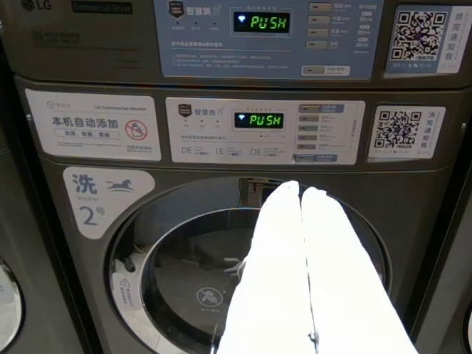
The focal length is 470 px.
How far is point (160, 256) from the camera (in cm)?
87.6
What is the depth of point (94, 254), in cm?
86.1
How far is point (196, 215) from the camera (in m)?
0.800
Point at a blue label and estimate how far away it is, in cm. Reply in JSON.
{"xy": [233, 36], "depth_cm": 59.6}
